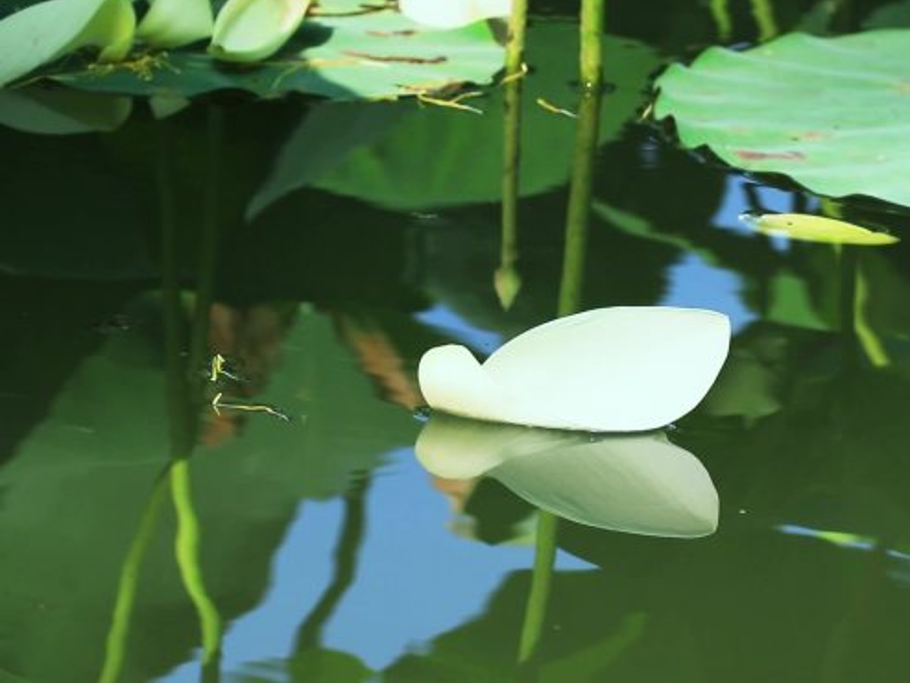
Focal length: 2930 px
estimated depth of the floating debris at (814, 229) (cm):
115.0
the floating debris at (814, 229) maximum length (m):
0.062
